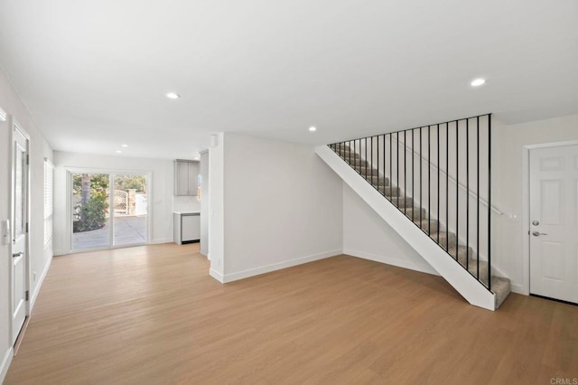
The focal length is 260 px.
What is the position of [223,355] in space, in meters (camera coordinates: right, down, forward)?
(-0.60, 1.49, 2.37)

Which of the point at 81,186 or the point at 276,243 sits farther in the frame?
the point at 81,186

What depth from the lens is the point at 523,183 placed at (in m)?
3.69

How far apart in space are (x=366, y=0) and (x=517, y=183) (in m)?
3.85

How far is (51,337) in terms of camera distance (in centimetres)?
265

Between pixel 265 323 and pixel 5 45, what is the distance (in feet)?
10.6

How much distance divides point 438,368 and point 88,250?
24.9ft

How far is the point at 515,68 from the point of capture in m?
2.09

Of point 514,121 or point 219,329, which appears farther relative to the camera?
point 514,121

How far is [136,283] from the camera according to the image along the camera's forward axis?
13.9 feet

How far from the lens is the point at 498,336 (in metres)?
2.63

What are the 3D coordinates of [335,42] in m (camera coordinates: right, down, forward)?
(0.31, -1.01, 1.73)

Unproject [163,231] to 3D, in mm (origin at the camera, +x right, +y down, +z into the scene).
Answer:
(-3708, 1156, 7621)

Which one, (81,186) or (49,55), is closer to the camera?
(49,55)

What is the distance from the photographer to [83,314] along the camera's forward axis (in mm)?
3172

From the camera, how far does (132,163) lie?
281 inches

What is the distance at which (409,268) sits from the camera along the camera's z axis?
16.2 feet

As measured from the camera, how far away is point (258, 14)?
1472mm

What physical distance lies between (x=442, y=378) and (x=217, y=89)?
3178 mm

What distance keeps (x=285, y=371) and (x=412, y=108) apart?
3058 mm

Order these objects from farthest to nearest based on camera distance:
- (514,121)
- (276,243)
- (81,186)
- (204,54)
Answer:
(81,186) → (276,243) → (514,121) → (204,54)

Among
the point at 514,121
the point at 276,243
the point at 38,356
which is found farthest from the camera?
the point at 276,243

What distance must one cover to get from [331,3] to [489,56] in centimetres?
136
